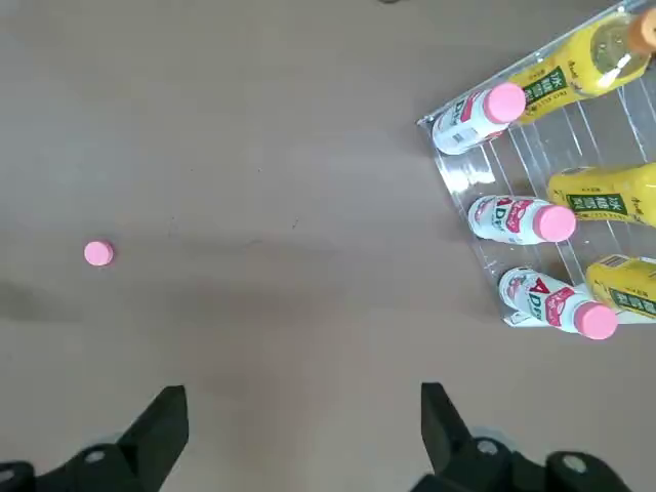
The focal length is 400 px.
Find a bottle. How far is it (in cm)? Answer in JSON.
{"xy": [531, 292], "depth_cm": 52.2}
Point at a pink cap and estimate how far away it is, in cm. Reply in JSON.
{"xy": [504, 105], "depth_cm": 40.0}
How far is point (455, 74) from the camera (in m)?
0.59
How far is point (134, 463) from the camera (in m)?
0.10
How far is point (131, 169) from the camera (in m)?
0.61
